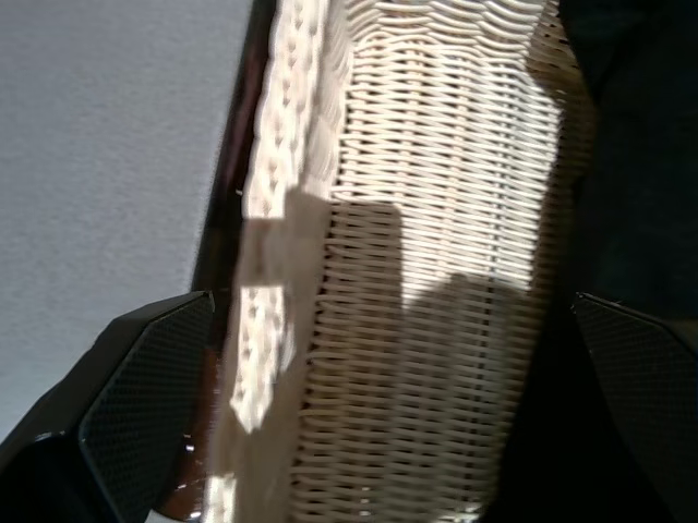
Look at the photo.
- camera to point (65, 24) distance pls
(Unit: cm)
- about 51.7 cm
- camera to point (606, 275) distance pls
(Unit: cm)
- about 16.4 cm
- camera to point (143, 410) distance pls
(Unit: cm)
- about 7.6 cm
- camera to point (681, 382) distance pls
(Unit: cm)
- about 7.2 cm
- camera to point (131, 418) distance pls
(Unit: cm)
- about 7.2 cm
- camera to point (39, 60) distance pls
(Unit: cm)
- about 51.2 cm
- what is distance of point (184, 281) to the camera
(Unit: cm)
- about 50.6 cm
